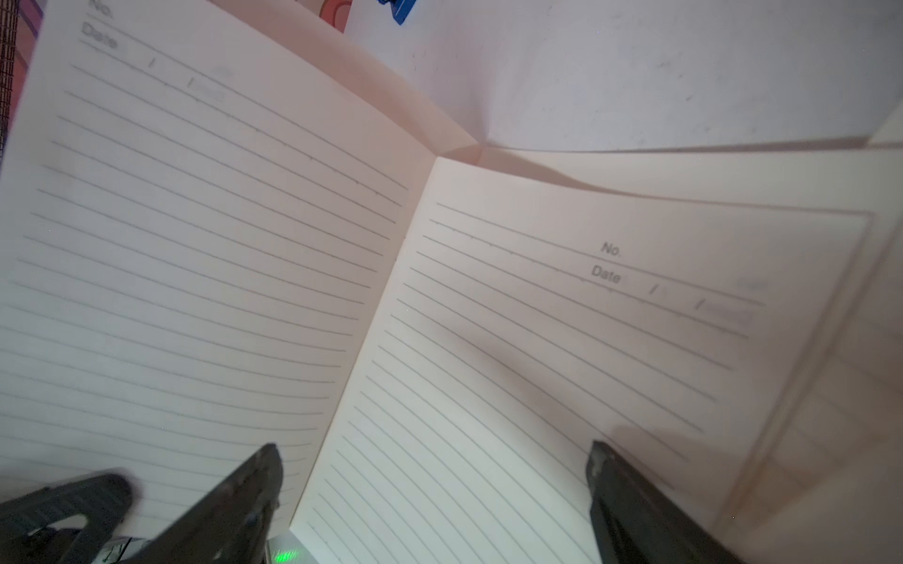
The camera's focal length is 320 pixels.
How far is the page @ (x=211, y=191) from the fingertips, broken down into sideways, up-down and forward-back, in metres? Return JSON. Positive means left and up and forward.
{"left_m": 0.091, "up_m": 0.062, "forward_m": 0.065}
Please tell me how far I should go up or down in the tool frame to center on the yellow-and-white softcover notebook. Answer in metres. Return JSON. Count up as positive.
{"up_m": 0.026}
You're trying to reach the yellow-and-white softcover notebook. Move left or right? Return JSON.
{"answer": "left"}
How far forward of the tool tip is the yellow-and-white softcover notebook, along the tool axis, in metres? Return JSON.
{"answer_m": 0.066}
